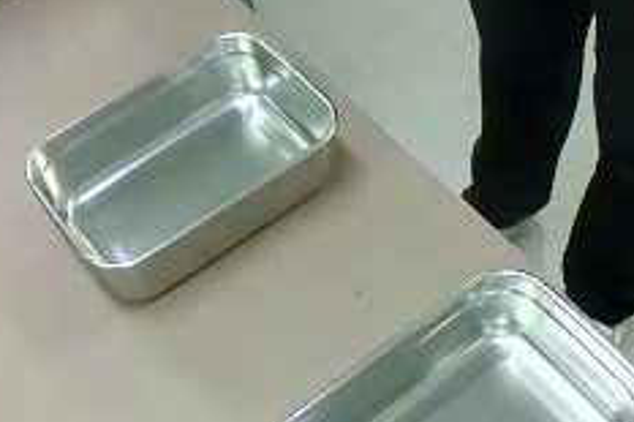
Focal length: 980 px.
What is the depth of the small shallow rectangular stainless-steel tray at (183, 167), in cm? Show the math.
Actual size ≈ 18.7 cm
Opposite edges: (72, 238), (305, 82)
Size in the image = √((305 − 72)² + (238 − 82)²) = 280 px
Depth = focal length × actual size ÷ size in the image = 980 × 18.7 ÷ 280 = 65.5 cm
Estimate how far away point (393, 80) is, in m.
1.922
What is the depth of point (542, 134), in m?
1.426
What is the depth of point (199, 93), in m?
0.672
